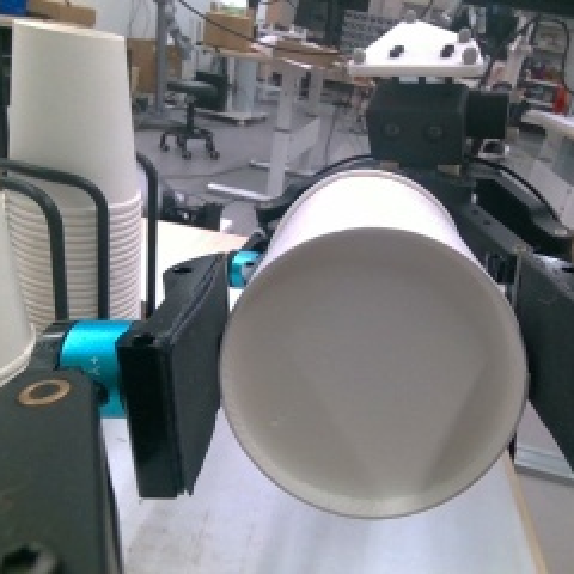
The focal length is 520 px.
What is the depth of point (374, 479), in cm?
9.5
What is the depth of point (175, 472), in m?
0.08
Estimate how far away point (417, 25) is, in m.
0.23
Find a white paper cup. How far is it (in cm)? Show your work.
Position in the image: (371, 355)
Edges: (240, 439), (483, 274)
Apparent size = sqrt((483 - 240)^2 + (439 - 274)^2) = 294 px
Physical size: about 5.2 cm
Distance = focal length * physical size / apparent size = 520 * 5.2 / 294 = 9.2 cm
